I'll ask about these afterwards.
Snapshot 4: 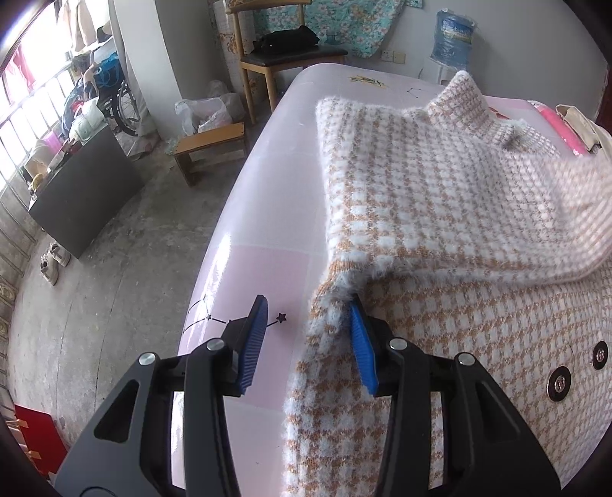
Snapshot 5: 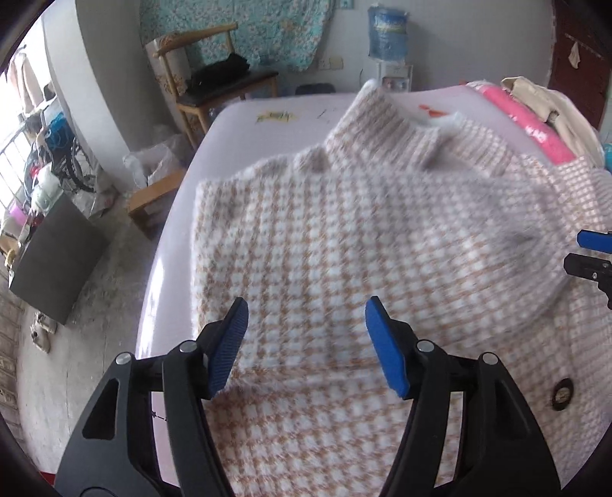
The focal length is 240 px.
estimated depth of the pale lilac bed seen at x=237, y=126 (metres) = 0.333
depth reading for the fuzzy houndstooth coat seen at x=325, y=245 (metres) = 0.170
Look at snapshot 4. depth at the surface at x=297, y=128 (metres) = 0.233
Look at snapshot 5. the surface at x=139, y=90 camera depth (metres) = 0.887
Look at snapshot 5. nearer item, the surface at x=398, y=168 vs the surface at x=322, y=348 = surface at x=322, y=348
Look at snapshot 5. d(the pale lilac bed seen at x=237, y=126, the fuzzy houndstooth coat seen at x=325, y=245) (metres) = 0.279
